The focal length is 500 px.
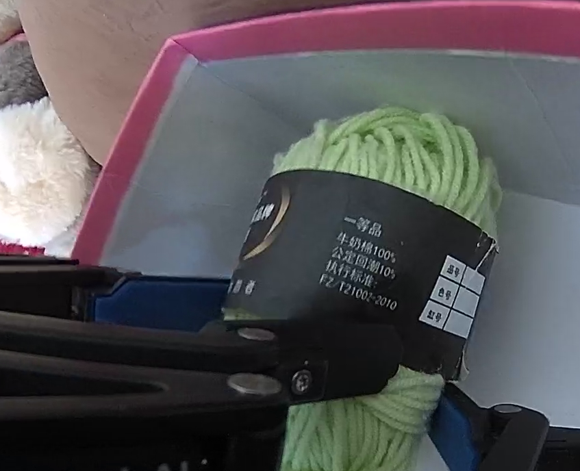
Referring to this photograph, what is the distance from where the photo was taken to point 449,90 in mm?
126

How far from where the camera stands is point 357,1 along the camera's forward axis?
0.421ft

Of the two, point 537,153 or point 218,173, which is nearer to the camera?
point 537,153

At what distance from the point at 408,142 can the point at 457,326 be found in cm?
5.3

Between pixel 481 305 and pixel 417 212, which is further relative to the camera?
pixel 481 305

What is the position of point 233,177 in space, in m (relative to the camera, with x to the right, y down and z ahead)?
(-0.023, -0.023, 0.204)

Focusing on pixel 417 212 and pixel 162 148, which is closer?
pixel 417 212

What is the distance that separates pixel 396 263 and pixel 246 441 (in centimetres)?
7.4

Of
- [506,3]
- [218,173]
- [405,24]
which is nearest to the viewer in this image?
[506,3]

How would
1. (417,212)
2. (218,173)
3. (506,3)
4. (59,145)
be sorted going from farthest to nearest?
(59,145), (218,173), (417,212), (506,3)

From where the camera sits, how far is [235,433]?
6.3cm

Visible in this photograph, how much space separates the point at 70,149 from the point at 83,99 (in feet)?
0.22

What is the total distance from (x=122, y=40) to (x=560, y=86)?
7.50 inches

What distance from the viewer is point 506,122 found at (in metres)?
0.13

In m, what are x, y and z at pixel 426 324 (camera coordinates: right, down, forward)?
(0.036, 0.023, 0.129)

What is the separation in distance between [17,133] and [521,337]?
0.35m

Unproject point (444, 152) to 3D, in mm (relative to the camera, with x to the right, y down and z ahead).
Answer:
(42, -23, 133)

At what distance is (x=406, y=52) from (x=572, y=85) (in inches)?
1.63

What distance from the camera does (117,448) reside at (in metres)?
0.05

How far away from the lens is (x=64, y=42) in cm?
26.3

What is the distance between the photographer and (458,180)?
0.428ft

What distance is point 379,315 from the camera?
0.12m

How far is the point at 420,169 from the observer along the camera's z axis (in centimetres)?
13.1
